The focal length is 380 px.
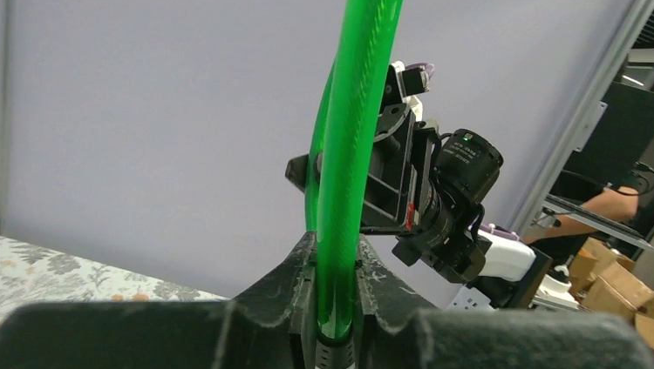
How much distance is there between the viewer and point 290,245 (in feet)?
2.623

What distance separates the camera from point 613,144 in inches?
31.18

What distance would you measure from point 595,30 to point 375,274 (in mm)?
793

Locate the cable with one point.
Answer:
(361, 86)

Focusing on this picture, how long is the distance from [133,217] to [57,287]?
179mm

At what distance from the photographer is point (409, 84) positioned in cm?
32.3

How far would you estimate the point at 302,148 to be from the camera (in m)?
0.733

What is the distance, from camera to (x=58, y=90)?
2.310 feet

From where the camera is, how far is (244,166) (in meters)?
0.746

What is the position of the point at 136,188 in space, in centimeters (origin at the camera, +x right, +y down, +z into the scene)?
(-38.1, 0.8, 76.2)

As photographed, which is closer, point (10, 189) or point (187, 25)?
point (187, 25)

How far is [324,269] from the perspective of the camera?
0.354 feet

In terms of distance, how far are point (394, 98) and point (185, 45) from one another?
0.499 m

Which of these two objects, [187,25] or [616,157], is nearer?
[187,25]

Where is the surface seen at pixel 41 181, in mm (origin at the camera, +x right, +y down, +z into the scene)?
(-568, -6, 760)

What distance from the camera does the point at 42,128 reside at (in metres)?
0.726

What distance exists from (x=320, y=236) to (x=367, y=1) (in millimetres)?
61

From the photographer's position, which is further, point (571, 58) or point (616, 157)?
point (616, 157)
